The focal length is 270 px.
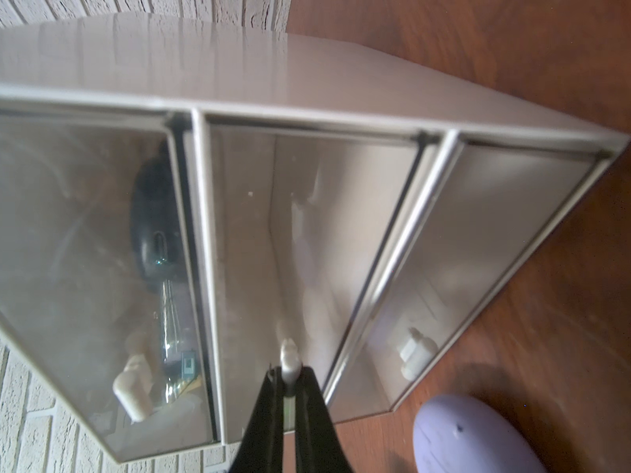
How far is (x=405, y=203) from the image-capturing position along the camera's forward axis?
0.062 m

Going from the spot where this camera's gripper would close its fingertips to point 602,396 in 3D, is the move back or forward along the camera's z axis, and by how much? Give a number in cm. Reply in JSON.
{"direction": "back", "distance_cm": 2.3}

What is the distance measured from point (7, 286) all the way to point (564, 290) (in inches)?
5.45

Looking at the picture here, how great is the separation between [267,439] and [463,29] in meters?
0.143

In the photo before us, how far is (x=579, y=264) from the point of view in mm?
76

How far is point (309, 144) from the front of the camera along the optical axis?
52 mm

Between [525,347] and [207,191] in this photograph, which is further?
[525,347]

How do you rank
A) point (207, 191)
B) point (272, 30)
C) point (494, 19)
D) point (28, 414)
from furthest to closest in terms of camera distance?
point (28, 414)
point (272, 30)
point (494, 19)
point (207, 191)

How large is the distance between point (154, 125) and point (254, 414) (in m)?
0.070

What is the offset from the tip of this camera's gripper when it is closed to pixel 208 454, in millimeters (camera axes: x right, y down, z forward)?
(-208, 359, 428)

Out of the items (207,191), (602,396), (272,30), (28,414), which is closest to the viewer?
(207,191)

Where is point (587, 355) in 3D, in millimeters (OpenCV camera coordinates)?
(68, 28, 75)

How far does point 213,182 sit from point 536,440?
0.115 metres

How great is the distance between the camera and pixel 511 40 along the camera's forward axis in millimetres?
89

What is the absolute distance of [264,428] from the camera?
0.221ft

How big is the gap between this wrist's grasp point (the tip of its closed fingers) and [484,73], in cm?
12.2

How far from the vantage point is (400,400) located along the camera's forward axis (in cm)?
13.8

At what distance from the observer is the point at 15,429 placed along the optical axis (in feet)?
1.481

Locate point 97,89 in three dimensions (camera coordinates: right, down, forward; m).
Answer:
(-0.038, -0.024, 0.042)

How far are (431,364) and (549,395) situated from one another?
4.3cm

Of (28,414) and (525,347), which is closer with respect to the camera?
(525,347)

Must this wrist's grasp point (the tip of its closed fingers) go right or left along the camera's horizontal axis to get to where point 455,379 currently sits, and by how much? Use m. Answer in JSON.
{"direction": "right", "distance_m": 0.064}

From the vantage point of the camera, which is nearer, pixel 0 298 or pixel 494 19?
pixel 0 298

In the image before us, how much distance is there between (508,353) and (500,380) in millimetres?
10

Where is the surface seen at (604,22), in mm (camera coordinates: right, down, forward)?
(69, -48, 69)

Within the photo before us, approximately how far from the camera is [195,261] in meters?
0.061

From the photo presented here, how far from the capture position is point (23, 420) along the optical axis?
0.459 m
